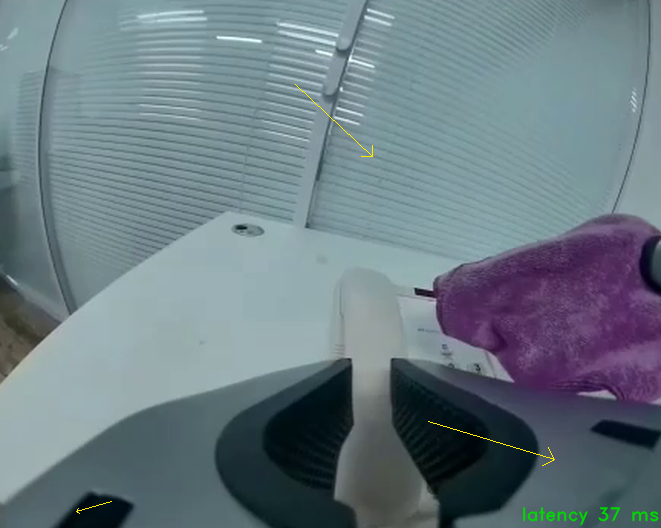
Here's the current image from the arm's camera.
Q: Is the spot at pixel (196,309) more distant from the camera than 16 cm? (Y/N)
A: Y
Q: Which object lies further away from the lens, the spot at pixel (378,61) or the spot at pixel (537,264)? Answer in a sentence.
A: The spot at pixel (378,61) is farther.
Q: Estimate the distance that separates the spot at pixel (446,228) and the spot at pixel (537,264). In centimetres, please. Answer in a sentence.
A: The distance is about 54.5 cm.
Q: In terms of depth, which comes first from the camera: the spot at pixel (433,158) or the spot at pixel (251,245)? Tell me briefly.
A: Looks like the spot at pixel (251,245).
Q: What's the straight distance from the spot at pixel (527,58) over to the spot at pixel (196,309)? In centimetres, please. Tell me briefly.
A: 90.4 cm
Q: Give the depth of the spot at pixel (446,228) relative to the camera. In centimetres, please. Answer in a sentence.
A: Its depth is about 58.6 cm.
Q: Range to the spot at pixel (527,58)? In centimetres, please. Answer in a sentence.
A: I'd estimate 34.0 cm.
